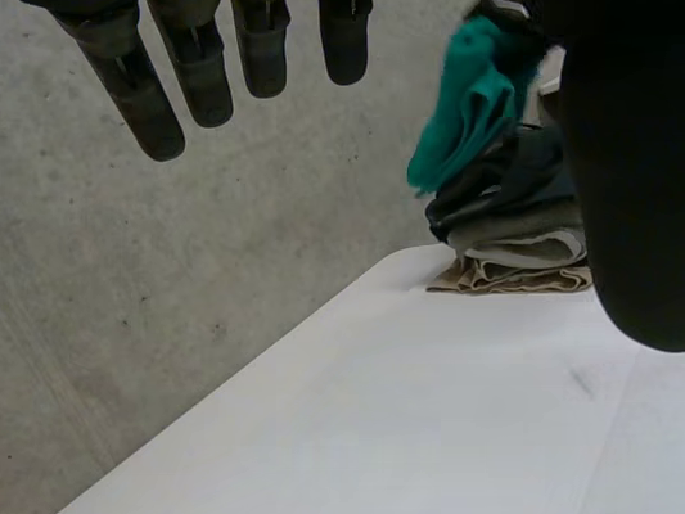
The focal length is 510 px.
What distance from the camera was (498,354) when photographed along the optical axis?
53.1 cm

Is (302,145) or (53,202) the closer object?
(53,202)

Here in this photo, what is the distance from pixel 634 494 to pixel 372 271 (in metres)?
0.695

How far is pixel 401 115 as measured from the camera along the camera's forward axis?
3.725 ft

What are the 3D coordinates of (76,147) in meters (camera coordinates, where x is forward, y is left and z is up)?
(0.647, 0.335, 0.139)

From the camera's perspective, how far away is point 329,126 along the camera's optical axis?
0.970 meters

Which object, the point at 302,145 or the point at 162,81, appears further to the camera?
the point at 302,145

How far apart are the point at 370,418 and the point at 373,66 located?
0.807 metres

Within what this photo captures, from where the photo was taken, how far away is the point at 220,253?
779 millimetres

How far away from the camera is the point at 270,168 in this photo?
33.87 inches

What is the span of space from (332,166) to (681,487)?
769mm

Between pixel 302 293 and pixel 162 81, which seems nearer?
pixel 162 81

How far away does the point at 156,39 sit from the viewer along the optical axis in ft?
2.402

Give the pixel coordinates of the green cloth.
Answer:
[468,99]

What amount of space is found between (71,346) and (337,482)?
1.260 ft

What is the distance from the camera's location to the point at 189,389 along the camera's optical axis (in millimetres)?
722

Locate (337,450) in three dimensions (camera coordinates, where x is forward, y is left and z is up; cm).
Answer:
(48.1, 0.5, -18.6)

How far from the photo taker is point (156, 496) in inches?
21.00
